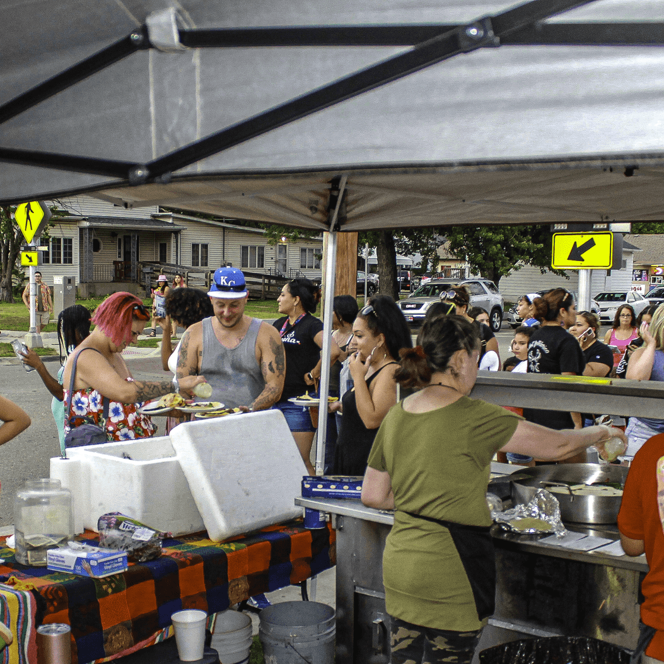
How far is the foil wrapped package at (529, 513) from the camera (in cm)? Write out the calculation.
Edges: (491, 510), (560, 515)
True size ≈ 28.6 cm
Size in pixels = √((560 − 491)² + (515 − 510)²) = 69 px
Focal length ≈ 900 px
Distance = focal length × true size ÷ size in pixels = 900 × 28.6 ÷ 69 = 373.0 cm
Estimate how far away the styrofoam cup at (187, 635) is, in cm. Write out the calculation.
Edges: (189, 609), (189, 661)
True size ≈ 20.2 cm
Size in pixels = 661 − 609 = 52 px
Distance = focal length × true size ÷ size in pixels = 900 × 20.2 ÷ 52 = 349.6 cm
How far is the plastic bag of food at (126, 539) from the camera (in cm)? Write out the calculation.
Edges: (97, 522), (161, 552)
True size ≈ 28.5 cm
Size in pixels = √((161 − 97)² + (552 − 522)²) = 71 px
Distance = focal length × true size ÷ size in pixels = 900 × 28.5 ÷ 71 = 361.3 cm
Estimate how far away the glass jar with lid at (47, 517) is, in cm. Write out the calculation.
Edges: (43, 478), (43, 566)
True size ≈ 36.4 cm
Size in pixels = 566 − 478 = 88 px
Distance = focal length × true size ÷ size in pixels = 900 × 36.4 ÷ 88 = 372.3 cm
